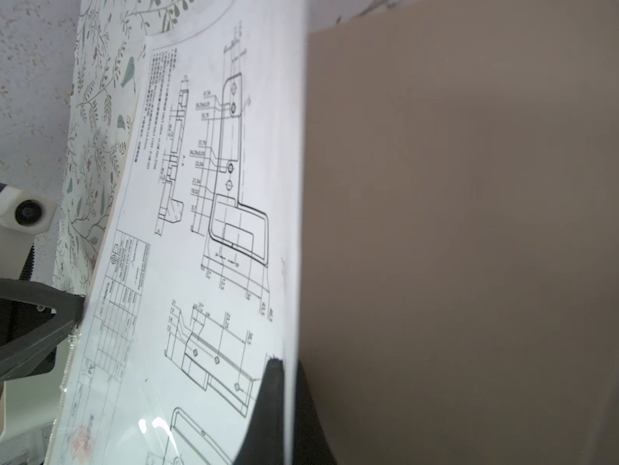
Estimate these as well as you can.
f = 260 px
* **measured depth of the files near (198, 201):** 5.0 inches
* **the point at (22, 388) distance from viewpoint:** 10.0 inches
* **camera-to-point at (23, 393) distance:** 10.0 inches
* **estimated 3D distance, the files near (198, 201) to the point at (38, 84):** 17.7 inches
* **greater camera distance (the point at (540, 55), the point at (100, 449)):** the point at (100, 449)
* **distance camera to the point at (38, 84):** 13.4 inches
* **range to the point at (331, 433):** 3.6 inches
